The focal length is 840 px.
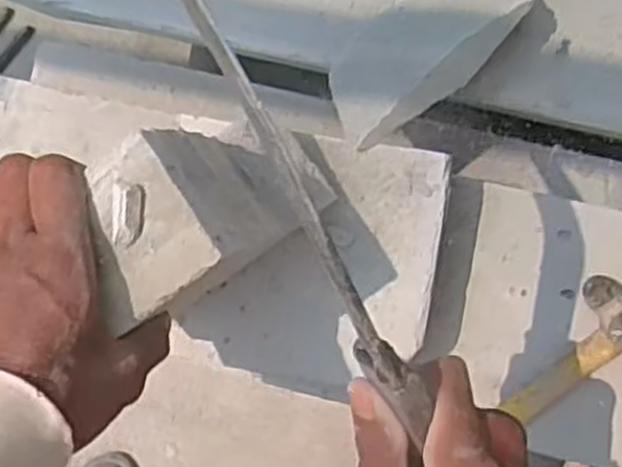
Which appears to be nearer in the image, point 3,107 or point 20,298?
point 20,298

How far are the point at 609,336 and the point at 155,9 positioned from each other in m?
0.44

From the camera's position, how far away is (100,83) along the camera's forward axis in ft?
2.53

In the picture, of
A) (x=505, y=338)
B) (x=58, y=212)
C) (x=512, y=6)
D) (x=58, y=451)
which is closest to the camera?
(x=58, y=451)

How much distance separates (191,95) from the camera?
0.76 metres

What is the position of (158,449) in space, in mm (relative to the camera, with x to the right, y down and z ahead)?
(-194, 275, 1070)

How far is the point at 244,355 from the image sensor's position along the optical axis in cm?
60.9

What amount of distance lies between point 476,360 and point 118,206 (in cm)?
36.7

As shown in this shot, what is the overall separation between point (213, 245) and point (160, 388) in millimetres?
692

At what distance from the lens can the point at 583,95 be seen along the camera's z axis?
632 mm

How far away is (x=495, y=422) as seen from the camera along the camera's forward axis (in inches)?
16.19

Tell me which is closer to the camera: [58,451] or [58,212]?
[58,451]

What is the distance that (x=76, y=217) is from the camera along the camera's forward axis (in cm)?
38.9

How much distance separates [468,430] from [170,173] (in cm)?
18.6

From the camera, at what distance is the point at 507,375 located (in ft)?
2.16

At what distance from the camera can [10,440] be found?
331mm

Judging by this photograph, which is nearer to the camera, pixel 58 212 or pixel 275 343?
pixel 58 212

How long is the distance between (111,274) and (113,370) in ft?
0.15

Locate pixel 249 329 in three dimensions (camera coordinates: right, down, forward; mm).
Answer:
(-44, 69, 607)

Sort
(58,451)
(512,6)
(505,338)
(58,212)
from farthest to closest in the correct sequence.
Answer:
1. (505,338)
2. (512,6)
3. (58,212)
4. (58,451)

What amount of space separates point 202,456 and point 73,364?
739 mm

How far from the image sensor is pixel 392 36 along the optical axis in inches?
23.72

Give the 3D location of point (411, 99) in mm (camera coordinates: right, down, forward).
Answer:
(69, -92, 576)
